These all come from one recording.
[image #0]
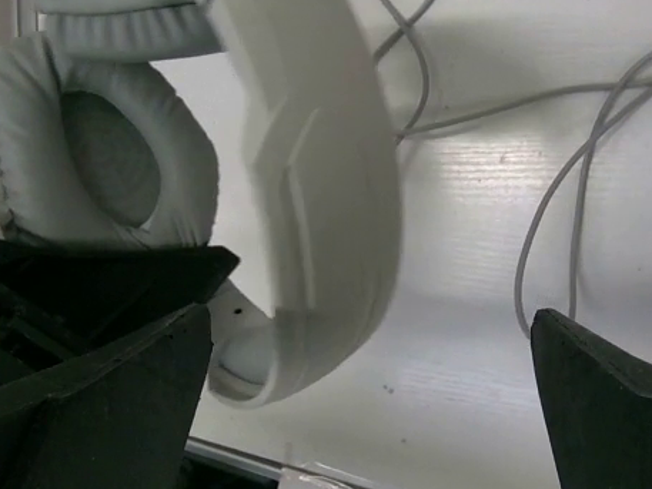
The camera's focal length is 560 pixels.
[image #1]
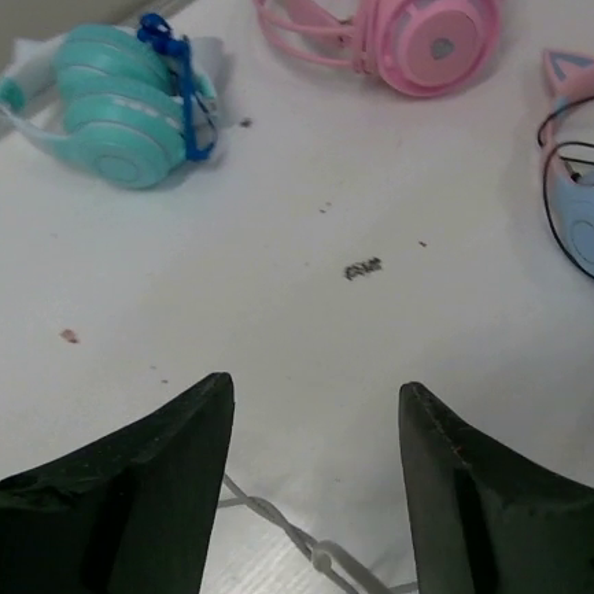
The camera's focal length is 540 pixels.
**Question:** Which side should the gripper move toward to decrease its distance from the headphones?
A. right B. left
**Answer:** A.

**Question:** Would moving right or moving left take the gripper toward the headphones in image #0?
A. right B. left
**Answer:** B.

